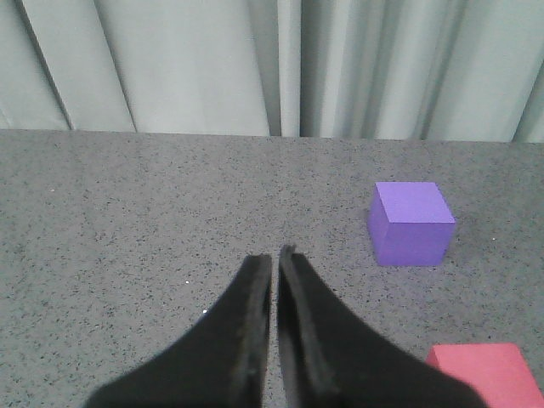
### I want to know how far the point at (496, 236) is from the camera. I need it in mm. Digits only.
451

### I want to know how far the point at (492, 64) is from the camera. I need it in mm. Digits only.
545

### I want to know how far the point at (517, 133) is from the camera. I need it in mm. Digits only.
610

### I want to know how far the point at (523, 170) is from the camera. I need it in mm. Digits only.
548

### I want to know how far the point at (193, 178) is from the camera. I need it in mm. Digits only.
528

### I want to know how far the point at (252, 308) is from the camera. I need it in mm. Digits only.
85

